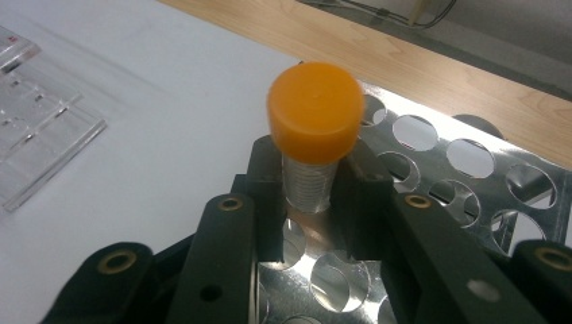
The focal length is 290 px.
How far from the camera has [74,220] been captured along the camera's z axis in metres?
0.18

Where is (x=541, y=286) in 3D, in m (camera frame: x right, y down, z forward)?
(0.046, 0.023, 0.052)

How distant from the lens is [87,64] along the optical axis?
9.75 inches

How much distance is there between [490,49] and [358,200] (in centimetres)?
157.8

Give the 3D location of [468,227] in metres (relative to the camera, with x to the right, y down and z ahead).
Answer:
(0.066, 0.024, 0.104)

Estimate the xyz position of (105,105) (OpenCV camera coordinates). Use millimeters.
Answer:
(-139, -43, 225)

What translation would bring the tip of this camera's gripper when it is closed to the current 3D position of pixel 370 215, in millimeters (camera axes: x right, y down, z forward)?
(14, 8, -34)

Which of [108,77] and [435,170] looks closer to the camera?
[435,170]

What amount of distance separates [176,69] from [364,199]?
22.2cm

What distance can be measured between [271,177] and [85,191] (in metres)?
0.17

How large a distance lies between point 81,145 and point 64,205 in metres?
0.04

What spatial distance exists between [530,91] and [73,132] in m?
0.38

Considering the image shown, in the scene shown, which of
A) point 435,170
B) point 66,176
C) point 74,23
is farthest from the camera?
point 74,23

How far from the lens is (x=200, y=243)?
5.9cm

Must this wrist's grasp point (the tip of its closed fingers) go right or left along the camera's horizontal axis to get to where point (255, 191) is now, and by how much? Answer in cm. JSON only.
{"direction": "left", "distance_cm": 1.7}

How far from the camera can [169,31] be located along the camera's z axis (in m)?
0.27

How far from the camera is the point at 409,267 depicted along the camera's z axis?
0.07 meters

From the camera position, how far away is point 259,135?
21.3cm

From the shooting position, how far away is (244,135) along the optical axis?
213mm

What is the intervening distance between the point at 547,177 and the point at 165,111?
0.749 ft

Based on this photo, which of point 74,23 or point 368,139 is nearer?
point 368,139

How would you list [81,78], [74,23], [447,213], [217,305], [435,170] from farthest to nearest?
[74,23], [81,78], [435,170], [447,213], [217,305]

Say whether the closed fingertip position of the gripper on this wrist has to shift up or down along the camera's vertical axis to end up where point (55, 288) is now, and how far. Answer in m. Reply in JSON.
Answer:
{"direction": "down", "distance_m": 0.064}

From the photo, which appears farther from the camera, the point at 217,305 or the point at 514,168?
the point at 514,168

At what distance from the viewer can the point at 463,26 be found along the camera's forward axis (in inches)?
53.63

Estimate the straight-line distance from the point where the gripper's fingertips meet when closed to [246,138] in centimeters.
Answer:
10.9

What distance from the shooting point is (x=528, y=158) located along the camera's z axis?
0.12 metres
